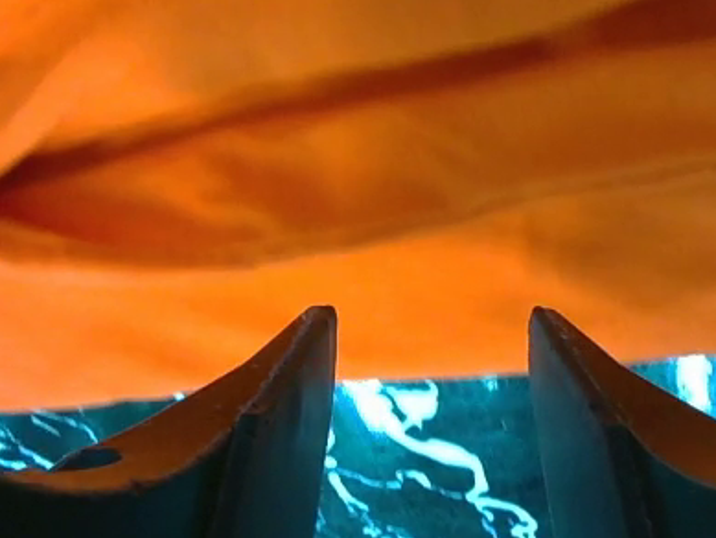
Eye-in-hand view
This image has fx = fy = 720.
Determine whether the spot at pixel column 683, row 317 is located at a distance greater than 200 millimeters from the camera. Nope.
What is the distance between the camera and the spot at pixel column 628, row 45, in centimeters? 11.9
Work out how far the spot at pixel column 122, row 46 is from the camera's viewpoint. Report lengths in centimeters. 13.5
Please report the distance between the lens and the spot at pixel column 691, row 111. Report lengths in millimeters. 124
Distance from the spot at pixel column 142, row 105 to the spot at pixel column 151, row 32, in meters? 0.016
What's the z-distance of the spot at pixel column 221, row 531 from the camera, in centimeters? 7.7
